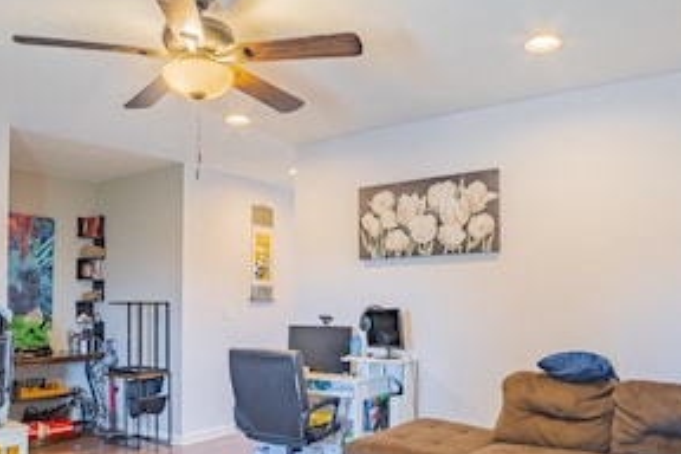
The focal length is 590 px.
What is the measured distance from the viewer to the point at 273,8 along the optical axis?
8.93 feet

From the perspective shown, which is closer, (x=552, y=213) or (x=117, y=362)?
(x=552, y=213)

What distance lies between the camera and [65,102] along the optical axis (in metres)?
3.88

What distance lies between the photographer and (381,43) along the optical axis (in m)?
3.09

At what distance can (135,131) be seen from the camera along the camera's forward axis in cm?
453

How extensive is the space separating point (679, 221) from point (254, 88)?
247 cm

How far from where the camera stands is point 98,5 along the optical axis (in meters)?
2.68

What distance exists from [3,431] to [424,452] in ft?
8.28

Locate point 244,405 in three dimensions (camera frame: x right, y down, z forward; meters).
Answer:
(-0.63, 1.18, 3.69)

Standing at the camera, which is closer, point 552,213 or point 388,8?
point 388,8

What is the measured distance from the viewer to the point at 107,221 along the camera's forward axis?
6038mm

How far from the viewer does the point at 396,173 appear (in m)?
4.43

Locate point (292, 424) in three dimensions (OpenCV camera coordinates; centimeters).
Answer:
(-30, 124, 347)

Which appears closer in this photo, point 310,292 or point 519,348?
point 519,348

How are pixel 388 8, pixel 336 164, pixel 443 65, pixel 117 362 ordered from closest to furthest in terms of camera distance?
pixel 388 8 < pixel 443 65 < pixel 336 164 < pixel 117 362

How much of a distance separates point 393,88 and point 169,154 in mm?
2359

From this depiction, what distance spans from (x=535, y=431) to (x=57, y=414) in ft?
14.8

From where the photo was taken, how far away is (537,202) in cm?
383

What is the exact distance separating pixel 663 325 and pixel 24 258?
535cm

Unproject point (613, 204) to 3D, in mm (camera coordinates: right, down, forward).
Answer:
(1637, -104, 3587)

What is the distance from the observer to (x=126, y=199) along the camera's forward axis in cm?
590

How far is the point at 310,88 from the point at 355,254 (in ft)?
4.55

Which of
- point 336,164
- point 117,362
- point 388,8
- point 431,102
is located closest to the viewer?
point 388,8
